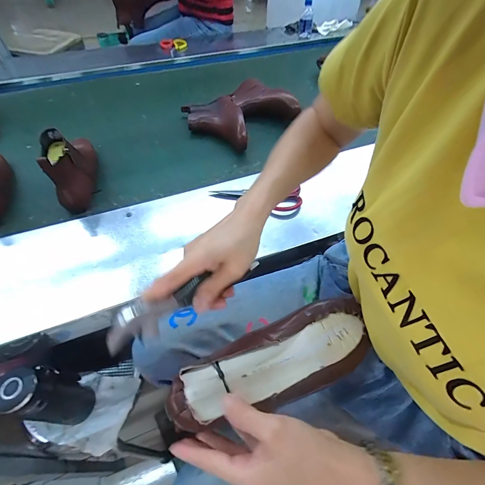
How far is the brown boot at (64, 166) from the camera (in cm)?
65.5
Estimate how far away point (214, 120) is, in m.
0.788
